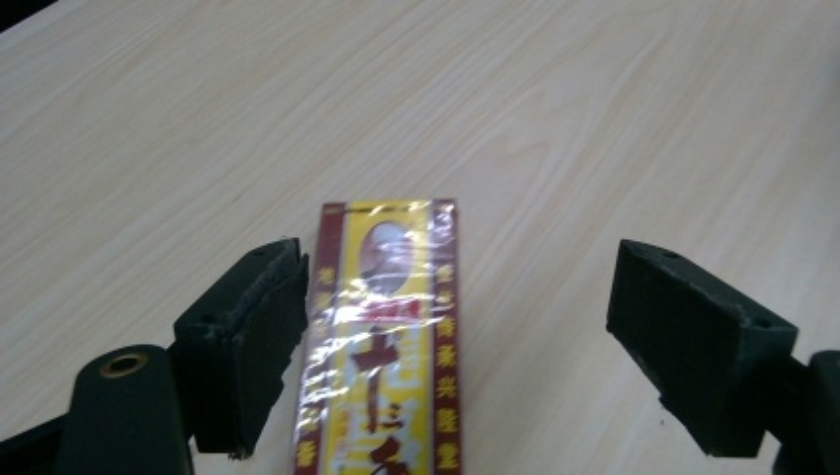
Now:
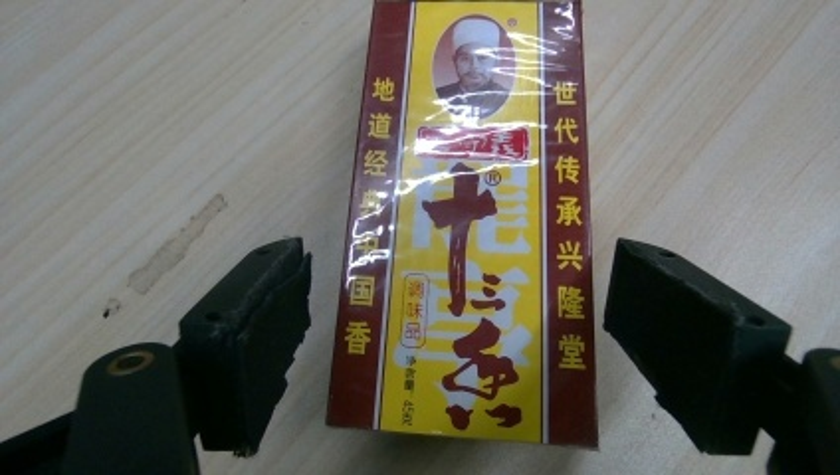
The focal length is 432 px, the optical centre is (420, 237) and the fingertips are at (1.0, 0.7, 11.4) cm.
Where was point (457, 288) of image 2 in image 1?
[372, 414]
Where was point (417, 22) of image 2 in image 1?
[349, 227]
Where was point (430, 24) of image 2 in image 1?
[358, 228]
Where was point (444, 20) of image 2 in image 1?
[367, 225]
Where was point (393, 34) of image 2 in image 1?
[333, 236]
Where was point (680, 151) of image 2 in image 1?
[529, 312]
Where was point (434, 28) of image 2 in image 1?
[360, 231]
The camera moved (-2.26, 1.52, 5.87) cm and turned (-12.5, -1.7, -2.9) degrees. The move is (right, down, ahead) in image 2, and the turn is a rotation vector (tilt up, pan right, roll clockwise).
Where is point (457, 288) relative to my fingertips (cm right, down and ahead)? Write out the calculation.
In image 1: (372, 414)
Lens distortion: small
Without the rotation = (372, 414) rotated by (12.5, 1.7, 2.9) degrees = (381, 309)
Shift in x = 381 − 457 = -76 px
Pixels from centre = 381 − 420 = -39 px
Depth = (focal length × move right − pixels from centre × move ahead) ÷ shift = (432 × (-2.26) − (-39) × 5.87) ÷ (-76) = (-976.32 − (-228.93)) ÷ (-76) = -747.39 ÷ (-76) = 9.8 cm
Right of the camera = (x − centre x) × depth ÷ focal length = (457 − 420) × 9.8 ÷ 432 = 0.8 cm
Down from the camera = (y − centre y) × depth ÷ focal length = (288 − 237) × 9.8 ÷ 432 = 1.2 cm
From the fingertips = (right, down, depth) − fingertips = (0.8, 1.2, 9.8) − (1.0, 0.7, 11.4) = (-0.2, 0.5, -1.6) cm
Between the fingers? yes
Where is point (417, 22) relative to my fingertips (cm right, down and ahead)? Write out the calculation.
In image 1: (349, 227)
Lens distortion: small
Without the rotation = (349, 227) rotated by (12.5, 1.7, 2.9) degrees = (363, 128)
Shift in y = 128 − 22 = 106 px
Pixels from centre = 128 − 237 = -109 px
Depth = (focal length × move down − pixels from centre × move ahead) ÷ shift = (432 × 1.52 − (-109) × 5.87) ÷ 106 = (656.64 − (-639.83)) ÷ 106 = 1296.47 ÷ 106 = 12.2 cm
Right of the camera = (x − centre x) × depth ÷ focal length = (417 − 420) × 12.2 ÷ 432 = -0.1 cm
Down from the camera = (y − centre y) × depth ÷ focal length = (22 − 237) × 12.2 ÷ 432 = -6.1 cm
From the fingertips = (right, down, depth) − fingertips = (-0.1, -6.1, 12.2) − (1.0, 0.7, 11.4) = (-1.1, -6.8, 0.8) cm
Between the fingers? no
